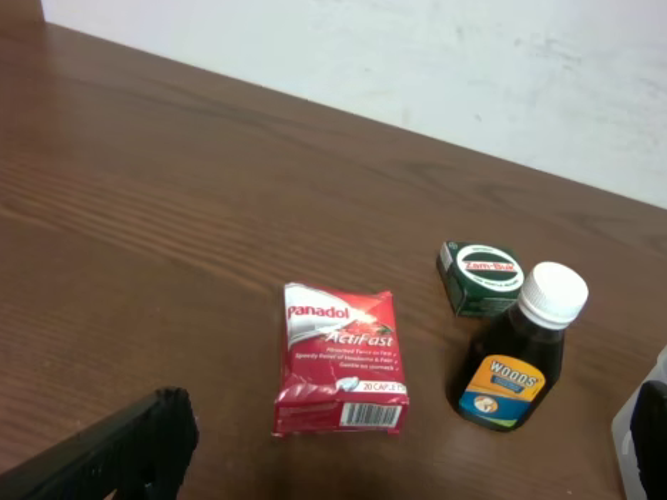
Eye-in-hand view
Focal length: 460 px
Would a ruler show the white cap at [556, 291] as wider than 5cm? Return a boolean.
False
What is the distance between the camera and the white cap at [556, 291]? Reply in plain English.
The camera is 22.3cm from the white cap at [556, 291].
Could you tell me how far apart the small green box at [482, 277] and the white cap at [556, 291] really are? Reply in plain English.
Looks like 13.4cm.
